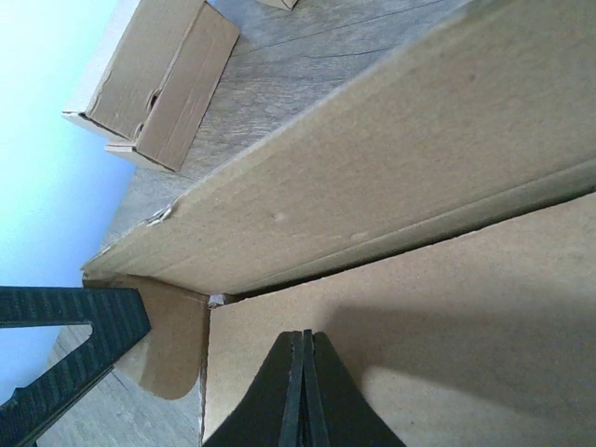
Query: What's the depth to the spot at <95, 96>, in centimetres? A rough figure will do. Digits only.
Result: 33
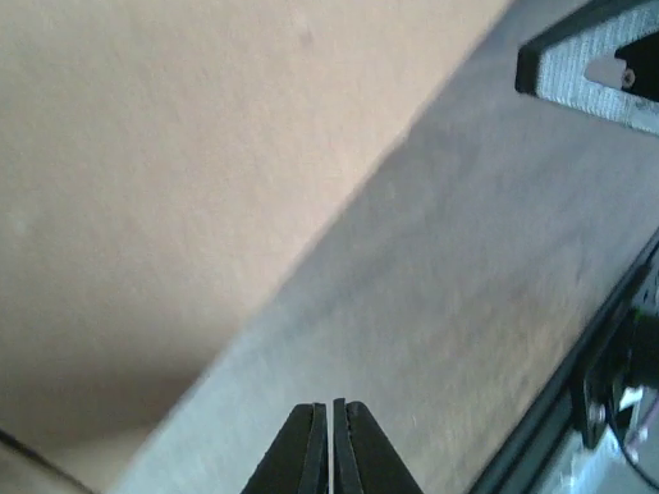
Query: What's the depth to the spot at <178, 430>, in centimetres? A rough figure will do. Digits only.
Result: 14
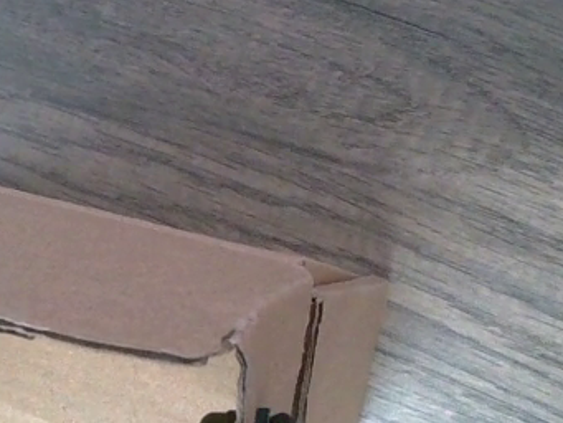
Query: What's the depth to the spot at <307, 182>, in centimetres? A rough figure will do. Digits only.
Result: 21
